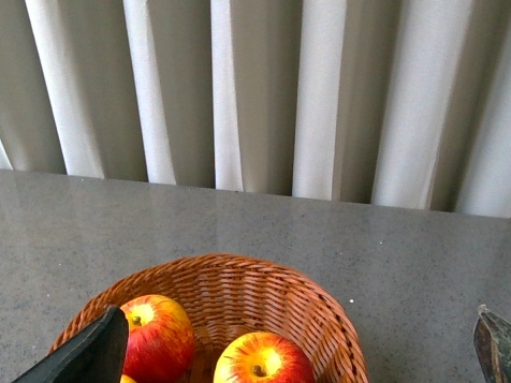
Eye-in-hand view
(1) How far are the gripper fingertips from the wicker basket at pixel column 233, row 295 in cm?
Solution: 32.3 cm
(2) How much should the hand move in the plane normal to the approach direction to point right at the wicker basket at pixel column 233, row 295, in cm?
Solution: Left 3.2 cm / down 19.5 cm
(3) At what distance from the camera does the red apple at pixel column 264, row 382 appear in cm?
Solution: 28.3 cm
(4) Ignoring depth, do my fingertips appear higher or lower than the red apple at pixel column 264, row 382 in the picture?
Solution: Higher
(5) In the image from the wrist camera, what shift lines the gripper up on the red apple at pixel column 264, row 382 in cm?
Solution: Left 0.4 cm / down 15.9 cm
